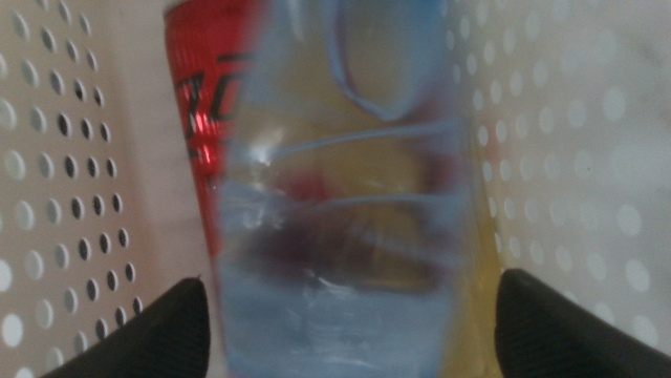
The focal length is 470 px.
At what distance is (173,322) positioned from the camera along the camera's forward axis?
0.10 meters

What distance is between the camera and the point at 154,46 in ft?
0.75

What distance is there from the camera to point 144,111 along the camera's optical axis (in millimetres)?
229

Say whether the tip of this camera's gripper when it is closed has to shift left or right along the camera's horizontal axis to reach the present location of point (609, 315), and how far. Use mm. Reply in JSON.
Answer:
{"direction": "right", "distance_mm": 140}

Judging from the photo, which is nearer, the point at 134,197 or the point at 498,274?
the point at 134,197

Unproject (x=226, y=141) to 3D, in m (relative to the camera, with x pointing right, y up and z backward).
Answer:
(-0.047, 0.021, -0.204)

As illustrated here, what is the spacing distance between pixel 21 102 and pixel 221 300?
113 mm

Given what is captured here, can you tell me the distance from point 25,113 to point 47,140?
0.52 inches

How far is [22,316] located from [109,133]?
3.69 inches

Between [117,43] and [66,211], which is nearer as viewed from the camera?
[66,211]

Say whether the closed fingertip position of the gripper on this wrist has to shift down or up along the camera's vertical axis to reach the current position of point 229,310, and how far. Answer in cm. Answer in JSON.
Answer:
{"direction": "down", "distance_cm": 2.4}

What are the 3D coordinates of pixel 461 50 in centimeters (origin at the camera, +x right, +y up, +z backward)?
(6.5, 7.1, -24.5)

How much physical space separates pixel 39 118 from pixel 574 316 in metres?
0.18

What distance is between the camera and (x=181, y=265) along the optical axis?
0.23 m

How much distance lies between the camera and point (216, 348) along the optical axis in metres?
0.23

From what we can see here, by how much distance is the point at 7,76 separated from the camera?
6.09 inches

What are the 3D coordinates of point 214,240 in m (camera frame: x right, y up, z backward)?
(-0.054, -0.023, -0.213)

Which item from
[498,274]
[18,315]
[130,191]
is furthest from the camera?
[498,274]

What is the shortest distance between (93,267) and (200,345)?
0.10 metres

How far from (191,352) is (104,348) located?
2.5 centimetres

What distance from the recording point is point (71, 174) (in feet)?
0.60

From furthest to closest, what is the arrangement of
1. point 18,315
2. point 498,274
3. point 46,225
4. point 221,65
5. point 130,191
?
point 498,274
point 130,191
point 221,65
point 46,225
point 18,315

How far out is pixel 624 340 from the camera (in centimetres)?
8.4

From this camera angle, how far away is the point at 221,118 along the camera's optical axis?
0.20 m

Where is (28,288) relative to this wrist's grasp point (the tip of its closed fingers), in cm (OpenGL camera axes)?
(-10.1, 0.0, -3.1)

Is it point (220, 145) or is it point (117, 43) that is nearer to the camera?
point (220, 145)

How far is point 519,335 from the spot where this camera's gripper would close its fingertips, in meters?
0.04
